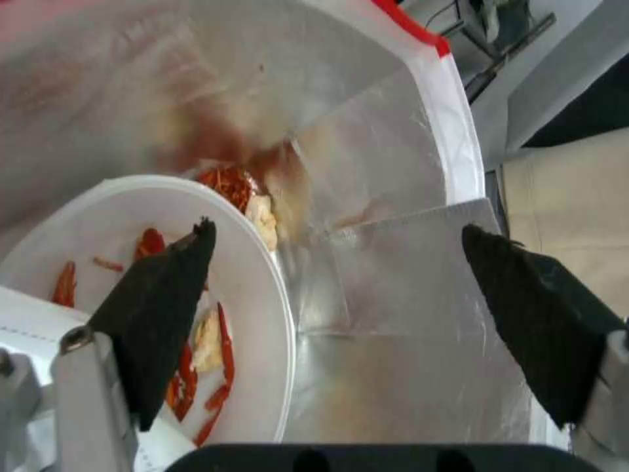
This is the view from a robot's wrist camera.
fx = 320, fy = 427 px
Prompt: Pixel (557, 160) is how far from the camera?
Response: It's roughly 73.7 centimetres from the lens.

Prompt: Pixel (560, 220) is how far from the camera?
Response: It's roughly 70.0 centimetres from the lens.

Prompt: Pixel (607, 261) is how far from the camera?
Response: It's roughly 64.1 centimetres from the lens.

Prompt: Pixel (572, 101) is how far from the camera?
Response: It's roughly 117.6 centimetres from the lens.

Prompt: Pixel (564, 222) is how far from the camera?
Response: It's roughly 69.4 centimetres from the lens.

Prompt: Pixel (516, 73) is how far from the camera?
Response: It's roughly 219.6 centimetres from the lens.

